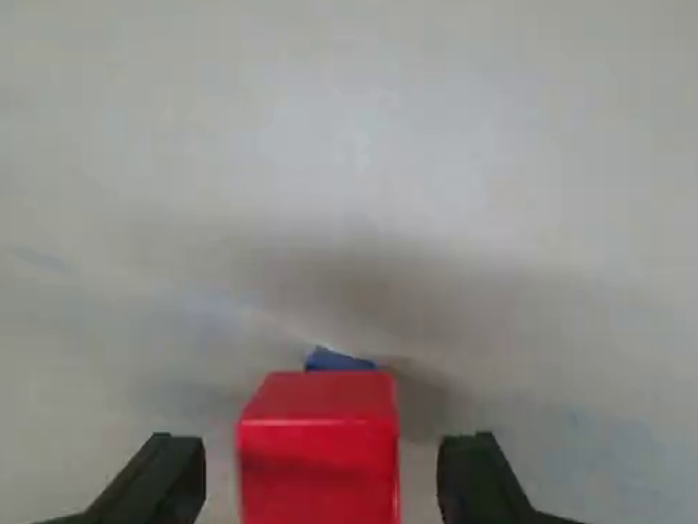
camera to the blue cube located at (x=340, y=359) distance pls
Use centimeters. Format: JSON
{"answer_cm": 26.1}
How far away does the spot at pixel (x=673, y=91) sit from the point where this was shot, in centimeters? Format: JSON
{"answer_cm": 24.8}
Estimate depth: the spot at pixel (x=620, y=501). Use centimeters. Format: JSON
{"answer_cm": 26.3}
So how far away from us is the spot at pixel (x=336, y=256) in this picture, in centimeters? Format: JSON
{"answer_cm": 26.3}
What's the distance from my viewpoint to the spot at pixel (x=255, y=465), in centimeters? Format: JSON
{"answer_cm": 16.3}
